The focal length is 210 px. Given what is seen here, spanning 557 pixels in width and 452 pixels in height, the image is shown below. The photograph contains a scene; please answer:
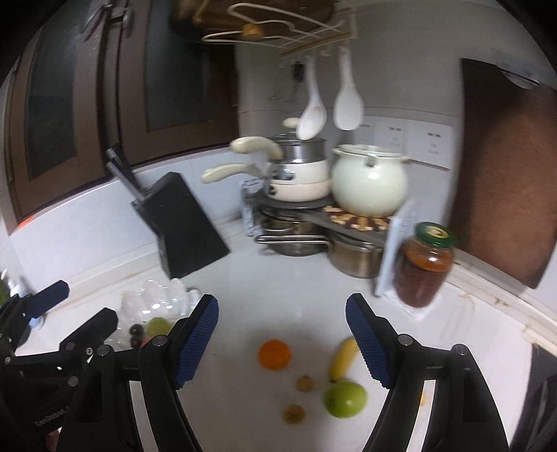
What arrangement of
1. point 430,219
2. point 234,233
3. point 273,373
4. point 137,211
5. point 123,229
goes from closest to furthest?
point 273,373, point 137,211, point 430,219, point 123,229, point 234,233

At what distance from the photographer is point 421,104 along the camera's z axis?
311 mm

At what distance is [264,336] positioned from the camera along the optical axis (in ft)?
1.073

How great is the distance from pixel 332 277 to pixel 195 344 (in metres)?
0.401

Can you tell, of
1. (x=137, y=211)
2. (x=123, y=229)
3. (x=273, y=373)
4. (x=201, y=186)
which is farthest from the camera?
(x=201, y=186)

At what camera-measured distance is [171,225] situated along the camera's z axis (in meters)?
0.406

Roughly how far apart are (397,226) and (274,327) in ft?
0.841

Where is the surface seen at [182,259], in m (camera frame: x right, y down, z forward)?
(-0.226, 0.045, 0.452)

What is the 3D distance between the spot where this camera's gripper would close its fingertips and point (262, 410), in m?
0.205

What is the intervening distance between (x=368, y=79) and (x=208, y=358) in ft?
2.164

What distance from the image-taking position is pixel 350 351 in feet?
0.861

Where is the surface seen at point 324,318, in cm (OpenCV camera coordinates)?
(7.5, 13.9, 35.5)

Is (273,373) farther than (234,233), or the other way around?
(234,233)

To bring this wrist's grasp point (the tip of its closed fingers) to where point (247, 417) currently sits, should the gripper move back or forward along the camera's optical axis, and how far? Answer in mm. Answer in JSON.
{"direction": "forward", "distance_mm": 74}

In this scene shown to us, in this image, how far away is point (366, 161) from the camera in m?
0.334

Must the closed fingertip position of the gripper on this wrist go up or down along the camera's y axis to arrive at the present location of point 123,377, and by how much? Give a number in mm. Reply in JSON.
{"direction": "down", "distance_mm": 20}

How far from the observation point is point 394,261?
1.105ft

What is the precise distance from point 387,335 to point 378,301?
34.0cm

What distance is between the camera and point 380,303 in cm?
37.1

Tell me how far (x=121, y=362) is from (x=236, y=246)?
53.4 centimetres

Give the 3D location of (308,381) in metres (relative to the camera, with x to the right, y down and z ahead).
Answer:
(0.036, 0.186, 0.235)

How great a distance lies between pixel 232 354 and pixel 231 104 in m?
0.644

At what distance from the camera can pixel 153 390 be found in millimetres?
47

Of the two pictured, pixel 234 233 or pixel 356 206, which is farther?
pixel 234 233

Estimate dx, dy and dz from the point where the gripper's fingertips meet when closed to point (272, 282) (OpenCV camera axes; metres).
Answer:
(-0.021, 0.055, 0.318)

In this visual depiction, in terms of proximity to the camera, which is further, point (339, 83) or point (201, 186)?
point (201, 186)

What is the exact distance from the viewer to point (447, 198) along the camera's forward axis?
34.9 cm
